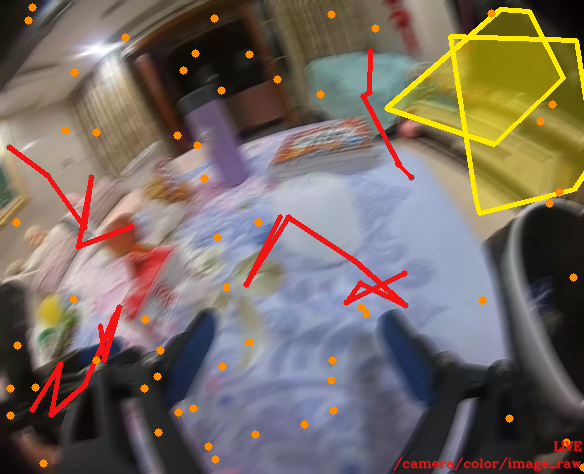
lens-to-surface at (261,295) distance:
18.0 cm.
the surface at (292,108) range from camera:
234.5 cm.
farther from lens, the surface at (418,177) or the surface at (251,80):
The surface at (251,80).
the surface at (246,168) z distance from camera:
39.7 cm.
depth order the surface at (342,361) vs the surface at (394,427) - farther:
The surface at (342,361).
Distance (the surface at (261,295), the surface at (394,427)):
13.9 cm.
